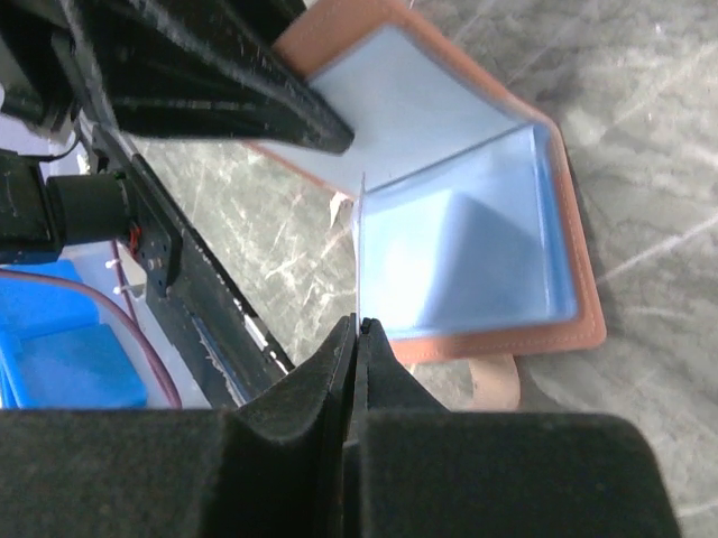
The camera is separated from pixel (651, 76) by 0.139 metres.
The distance from the camera to pixel (191, 202) is 0.388 metres.
Measured from the camera, pixel (199, 135) is 0.169 metres away.
From the lens, pixel (342, 104) is about 0.165 metres away.
The photo places pixel (91, 398) at a depth of 0.526 metres.
Of pixel (484, 350) and pixel (132, 242), the shallower in depth is pixel (484, 350).
